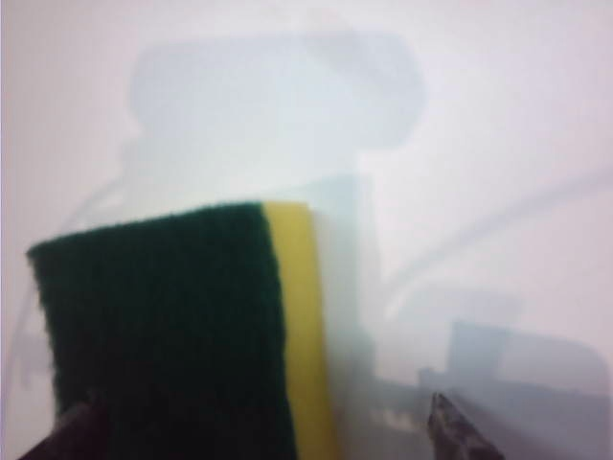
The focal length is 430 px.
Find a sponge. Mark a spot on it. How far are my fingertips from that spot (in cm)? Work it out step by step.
Where the fingertips would meet: pixel (271, 398), depth ≈ 9.6 cm
Sponge: pixel (184, 316), depth ≈ 10.6 cm
Ahead = object depth − fingertip depth = 10.6 − 9.6 = 1.0 cm
Right of the fingertips ≈ -2.2 cm
Down from the fingertips ≈ -1.6 cm
Total distance = √(ahead² + right² + down²) = √(1.0² + (-2.2)² + (-1.6)²) = 2.9 cm
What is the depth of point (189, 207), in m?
0.140
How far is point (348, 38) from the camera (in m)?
0.120
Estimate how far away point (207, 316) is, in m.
0.104
